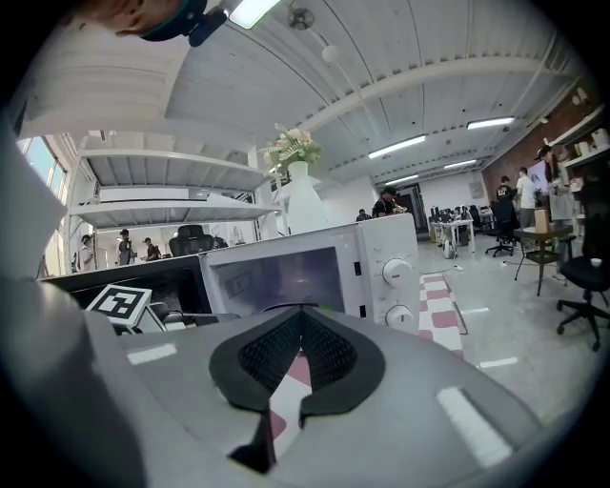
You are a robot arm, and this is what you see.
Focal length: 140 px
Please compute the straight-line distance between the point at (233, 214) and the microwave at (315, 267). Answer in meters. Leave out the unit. 1.40
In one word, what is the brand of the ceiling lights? Can't tell; the photo doesn't show the brand.
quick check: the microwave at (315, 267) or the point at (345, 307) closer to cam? point at (345, 307)
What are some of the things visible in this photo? Microwave, flowers in a white vase, shelves, office chairs, tables, people, ceiling lights, gripper.
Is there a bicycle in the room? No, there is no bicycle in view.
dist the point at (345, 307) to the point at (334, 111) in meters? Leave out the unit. 2.49
